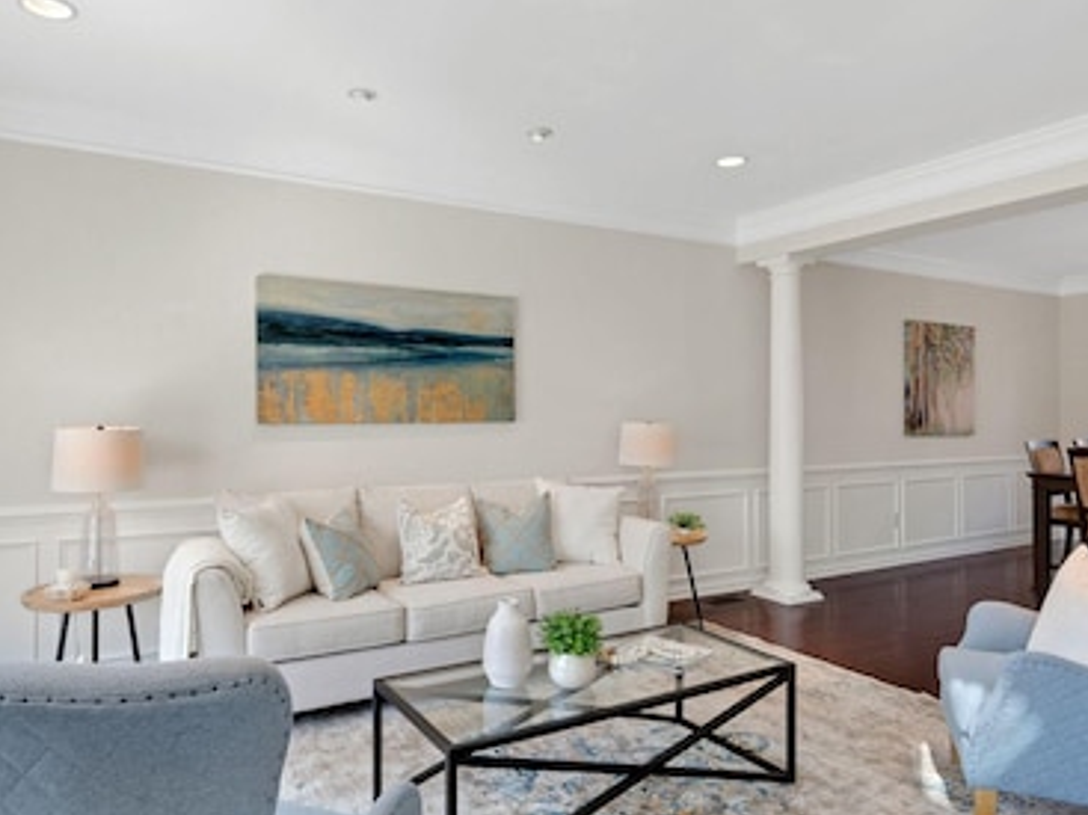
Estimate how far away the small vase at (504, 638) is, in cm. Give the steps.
Opposite edges: (507, 596), (507, 691)
Actual size ~ 29.5 cm
Size in pixels = 691 - 596 = 95 px
Focal length ~ 790 px
Distance = focal length * actual size / size in pixels = 790 * 29.5 / 95 = 245.3 cm
